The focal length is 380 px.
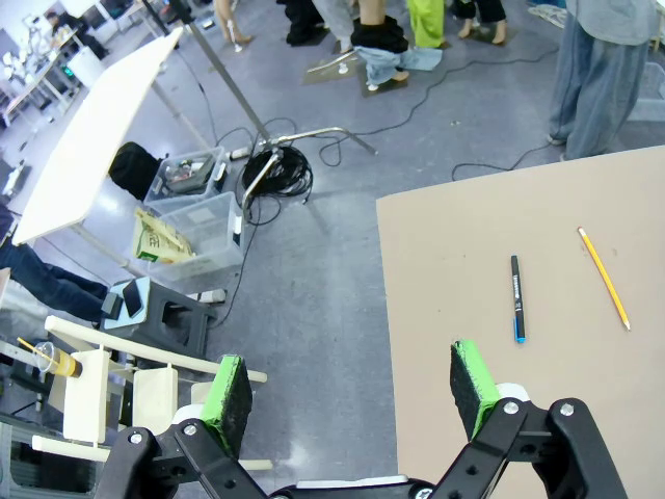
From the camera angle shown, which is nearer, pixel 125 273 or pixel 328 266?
pixel 328 266

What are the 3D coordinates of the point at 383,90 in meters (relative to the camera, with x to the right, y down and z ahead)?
(0.315, -0.984, 2.120)

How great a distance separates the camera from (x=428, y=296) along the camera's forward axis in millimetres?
542

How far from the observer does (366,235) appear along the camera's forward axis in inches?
66.03

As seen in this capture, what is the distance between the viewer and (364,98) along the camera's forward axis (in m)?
2.141

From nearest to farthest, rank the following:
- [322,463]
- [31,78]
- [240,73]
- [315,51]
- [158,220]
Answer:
[322,463] → [158,220] → [315,51] → [240,73] → [31,78]

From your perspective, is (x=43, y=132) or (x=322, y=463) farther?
(x=43, y=132)

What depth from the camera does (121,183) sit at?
6.932 feet

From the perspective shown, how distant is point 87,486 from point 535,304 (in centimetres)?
209.3

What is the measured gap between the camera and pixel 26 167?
3.901 metres

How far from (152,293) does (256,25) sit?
311.3 cm

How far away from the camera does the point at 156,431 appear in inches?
43.20

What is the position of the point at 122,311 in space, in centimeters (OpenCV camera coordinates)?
(-82.9, 22.7, 132.0)

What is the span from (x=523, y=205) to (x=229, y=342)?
1433 millimetres

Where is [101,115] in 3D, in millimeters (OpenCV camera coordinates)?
(-1023, -612, 1374)

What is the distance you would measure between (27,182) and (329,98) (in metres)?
4.085

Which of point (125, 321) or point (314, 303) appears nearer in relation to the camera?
point (125, 321)

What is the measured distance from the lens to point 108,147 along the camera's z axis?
1.170m

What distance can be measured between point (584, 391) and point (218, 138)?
2.571 m

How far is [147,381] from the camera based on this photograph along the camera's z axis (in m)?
1.210

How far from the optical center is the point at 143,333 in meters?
1.290

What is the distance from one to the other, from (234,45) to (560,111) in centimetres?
292.1

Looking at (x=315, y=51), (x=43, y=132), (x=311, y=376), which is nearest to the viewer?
(x=311, y=376)
